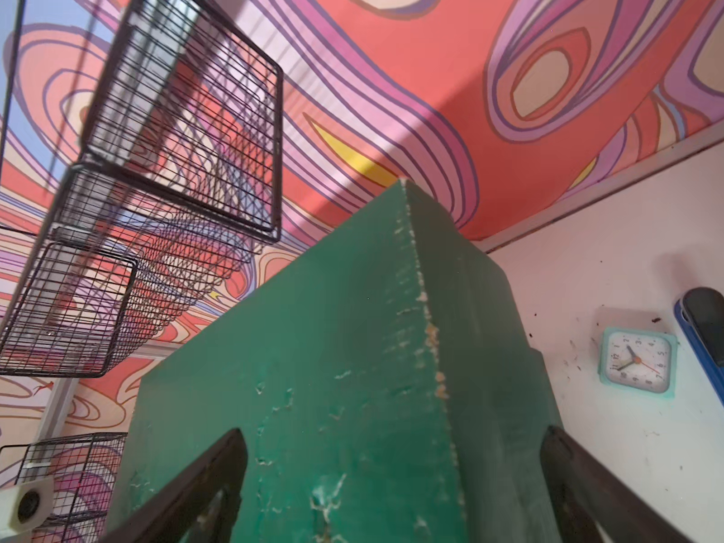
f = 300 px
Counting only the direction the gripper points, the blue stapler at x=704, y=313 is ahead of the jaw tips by 165 millimeters.
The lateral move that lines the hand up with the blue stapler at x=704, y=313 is 272 millimeters right.
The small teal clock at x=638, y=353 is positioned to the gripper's right.
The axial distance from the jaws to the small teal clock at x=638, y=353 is 187 millimeters.
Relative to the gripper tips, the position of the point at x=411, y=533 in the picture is lower.
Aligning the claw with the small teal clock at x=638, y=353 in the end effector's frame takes 251 millimeters right and 125 millimeters down.
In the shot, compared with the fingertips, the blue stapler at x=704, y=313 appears higher.
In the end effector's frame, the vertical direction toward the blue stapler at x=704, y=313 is down.
